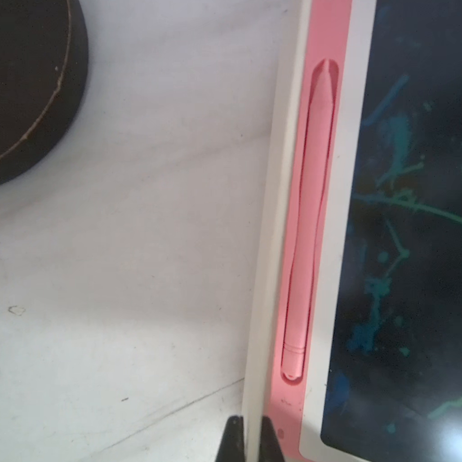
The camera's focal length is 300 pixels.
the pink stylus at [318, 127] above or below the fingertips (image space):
above
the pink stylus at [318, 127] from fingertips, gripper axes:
1 inch to the right, 3 inches up, 3 inches forward
